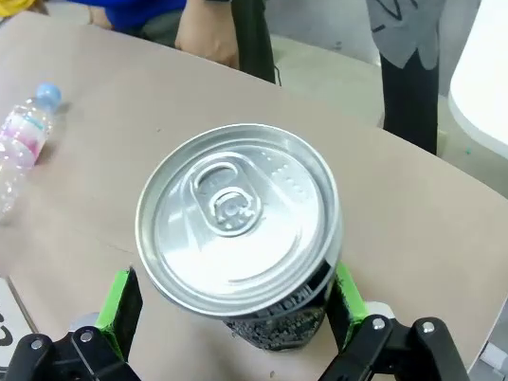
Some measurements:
How wide does the can at (241, 223) measure?
56 millimeters
